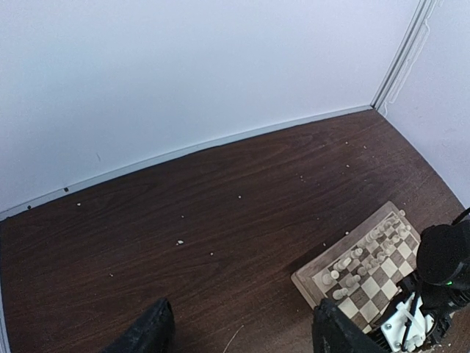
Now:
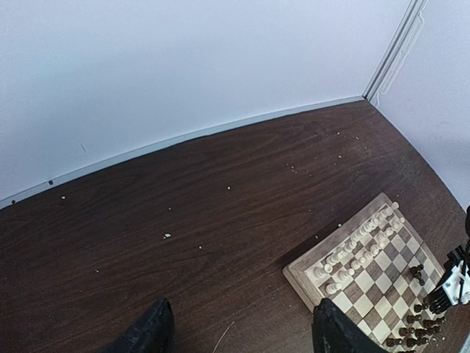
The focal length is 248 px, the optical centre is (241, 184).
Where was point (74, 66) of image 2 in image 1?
[91, 79]
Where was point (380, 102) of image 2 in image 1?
[388, 111]
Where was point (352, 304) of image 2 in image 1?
[358, 310]
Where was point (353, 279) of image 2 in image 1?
[359, 285]
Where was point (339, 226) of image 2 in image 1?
[346, 233]
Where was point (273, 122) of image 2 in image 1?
[283, 132]
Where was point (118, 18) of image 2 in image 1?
[133, 33]
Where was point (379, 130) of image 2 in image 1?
[386, 139]
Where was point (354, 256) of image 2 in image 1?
[360, 263]
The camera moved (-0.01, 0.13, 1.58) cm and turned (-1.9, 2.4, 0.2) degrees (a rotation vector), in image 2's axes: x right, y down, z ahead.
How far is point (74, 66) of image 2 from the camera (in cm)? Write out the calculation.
Match in image 1: (91, 79)
Lens distortion: too large to triangulate
Depth by eye ≈ 27.8 cm
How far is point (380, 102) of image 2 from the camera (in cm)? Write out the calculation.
Match in image 1: (388, 111)
Lens distortion: too large to triangulate
Depth by eye ≈ 76.0 cm
